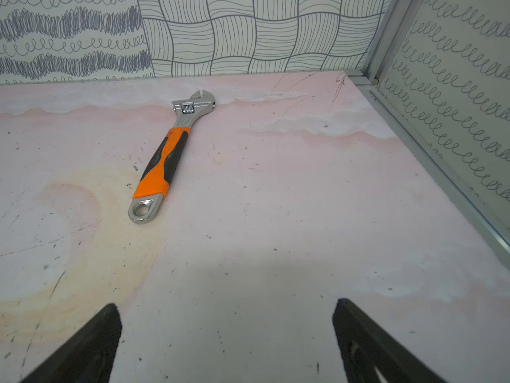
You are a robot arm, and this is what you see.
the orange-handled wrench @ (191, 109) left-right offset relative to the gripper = Left 0.05 m
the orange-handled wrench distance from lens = 0.29 m
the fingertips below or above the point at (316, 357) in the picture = Above
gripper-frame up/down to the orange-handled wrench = Up 0.04 m
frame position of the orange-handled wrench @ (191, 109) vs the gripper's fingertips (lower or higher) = Higher
